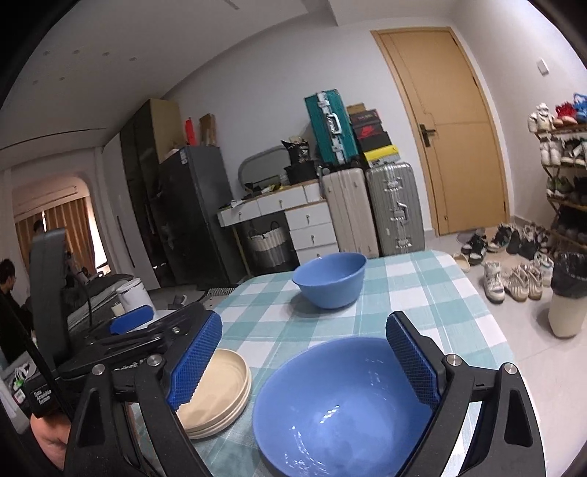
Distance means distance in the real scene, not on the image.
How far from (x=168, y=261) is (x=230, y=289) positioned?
3.364 ft

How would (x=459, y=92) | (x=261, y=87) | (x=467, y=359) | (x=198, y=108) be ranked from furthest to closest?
1. (x=198, y=108)
2. (x=261, y=87)
3. (x=459, y=92)
4. (x=467, y=359)

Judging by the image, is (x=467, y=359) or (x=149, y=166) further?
(x=149, y=166)

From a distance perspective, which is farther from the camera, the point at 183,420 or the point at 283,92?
the point at 283,92

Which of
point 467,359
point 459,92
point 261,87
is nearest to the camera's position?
point 467,359

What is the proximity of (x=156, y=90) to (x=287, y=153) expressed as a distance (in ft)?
6.863

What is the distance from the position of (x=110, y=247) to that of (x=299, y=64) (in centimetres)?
347.9

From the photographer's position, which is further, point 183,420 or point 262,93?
point 262,93

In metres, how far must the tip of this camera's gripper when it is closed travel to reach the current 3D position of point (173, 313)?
0.096

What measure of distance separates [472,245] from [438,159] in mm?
864

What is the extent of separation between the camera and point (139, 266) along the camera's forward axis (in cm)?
255.5

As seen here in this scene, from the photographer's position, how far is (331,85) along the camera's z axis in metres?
1.663

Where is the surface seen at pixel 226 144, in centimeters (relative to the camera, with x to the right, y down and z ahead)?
(-85.4, -119.9, 215.7)

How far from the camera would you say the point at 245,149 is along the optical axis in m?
2.118

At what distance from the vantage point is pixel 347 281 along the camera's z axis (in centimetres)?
41.3

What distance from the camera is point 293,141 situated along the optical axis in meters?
1.624

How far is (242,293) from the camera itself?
27.74 inches

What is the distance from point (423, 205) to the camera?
1.837 meters

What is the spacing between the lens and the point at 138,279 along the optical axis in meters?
0.770

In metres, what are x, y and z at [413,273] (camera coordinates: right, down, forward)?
(0.275, 0.050, 0.516)

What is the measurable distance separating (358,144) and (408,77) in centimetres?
96.8

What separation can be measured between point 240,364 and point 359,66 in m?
2.357

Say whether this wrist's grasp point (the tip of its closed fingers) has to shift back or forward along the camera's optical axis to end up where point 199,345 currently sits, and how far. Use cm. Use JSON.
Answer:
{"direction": "back", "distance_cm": 4.2}

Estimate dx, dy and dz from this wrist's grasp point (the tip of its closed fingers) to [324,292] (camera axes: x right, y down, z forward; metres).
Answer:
(0.037, 0.036, 0.294)

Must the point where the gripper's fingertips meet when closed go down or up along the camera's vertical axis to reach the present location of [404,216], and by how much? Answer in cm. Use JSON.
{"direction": "up", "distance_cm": 30.1}

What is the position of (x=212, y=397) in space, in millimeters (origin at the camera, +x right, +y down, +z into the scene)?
(-144, 227, 281)

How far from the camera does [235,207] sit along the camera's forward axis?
182.2cm
